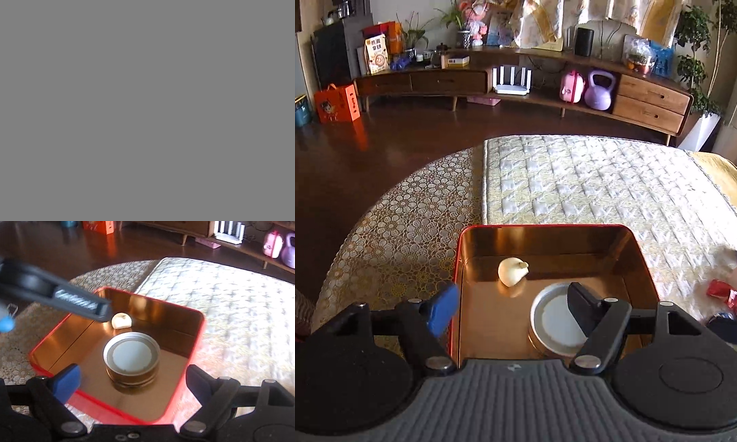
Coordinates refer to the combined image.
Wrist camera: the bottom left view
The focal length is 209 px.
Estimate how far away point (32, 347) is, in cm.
34.1
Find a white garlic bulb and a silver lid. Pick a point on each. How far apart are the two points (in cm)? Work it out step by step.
White garlic bulb: pixel (121, 320), depth ≈ 33.4 cm
Silver lid: pixel (130, 354), depth ≈ 28.2 cm
Gap in the image plane ≈ 4.9 cm
Depth gap = 33.4 - 28.2 = 5.2 cm
Straight-line distance = √(gap in the image plane² + depth gap²) = √(4.9² + 5.2²) = 7.1 cm
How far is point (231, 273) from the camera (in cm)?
48.2
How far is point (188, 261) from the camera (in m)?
0.520
